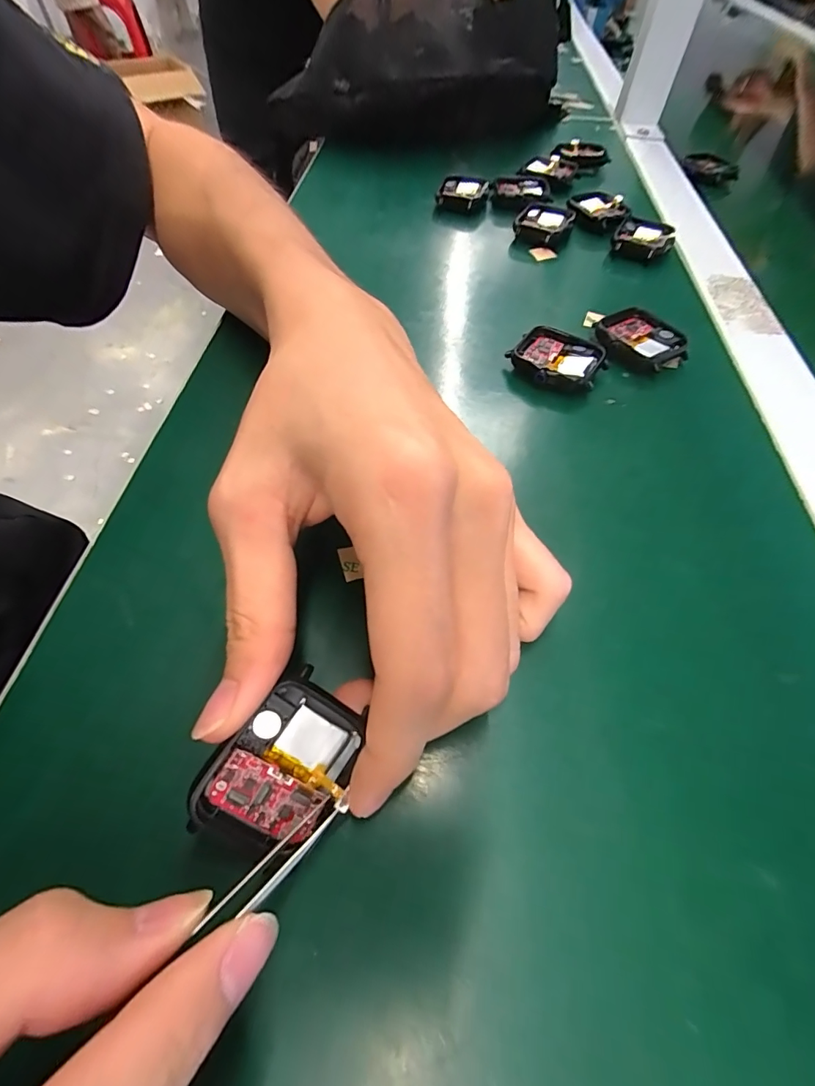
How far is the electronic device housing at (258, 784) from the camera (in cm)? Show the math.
Opposite edges: (323, 690), (195, 831)
True span: about 5.1 cm
Apparent span = sqrt((323 - 195)^2 + (831 - 690)^2) = 190 px
Focal length: about 440 px
Depth = focal length * true span / apparent span = 440 * 5.1 / 190 = 11.8 cm
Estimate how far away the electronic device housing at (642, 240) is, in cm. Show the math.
Opposite edges: (613, 234), (672, 248)
True span: about 4.2 cm
Apparent span = sqrt((672 - 613)^2 + (248 - 234)^2) = 61 px
Depth = focal length * true span / apparent span = 440 * 4.2 / 61 = 30.3 cm
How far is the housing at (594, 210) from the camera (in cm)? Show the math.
Opposite edges: (568, 208), (628, 208)
True span: about 4.6 cm
Apparent span = 628 - 568 = 60 px
Depth = focal length * true span / apparent span = 440 * 4.6 / 60 = 33.7 cm
